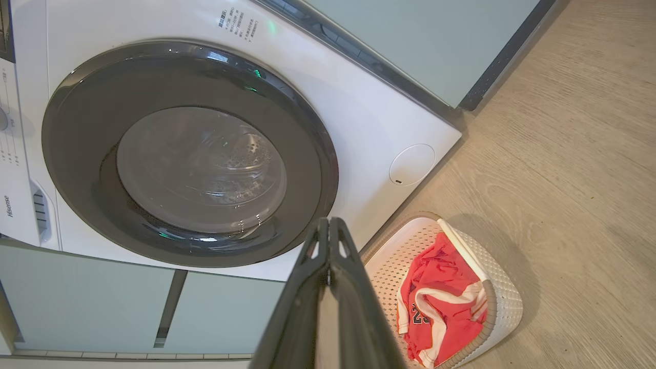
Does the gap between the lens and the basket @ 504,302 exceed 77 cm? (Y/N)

N

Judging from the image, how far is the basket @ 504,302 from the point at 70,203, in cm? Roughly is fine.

Approx. 70 cm

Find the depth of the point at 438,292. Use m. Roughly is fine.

Approx. 0.42 m

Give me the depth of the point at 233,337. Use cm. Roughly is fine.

Approx. 95 cm

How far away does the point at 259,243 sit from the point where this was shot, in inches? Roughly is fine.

Approx. 23 in

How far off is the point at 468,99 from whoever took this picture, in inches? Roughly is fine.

Approx. 21 in

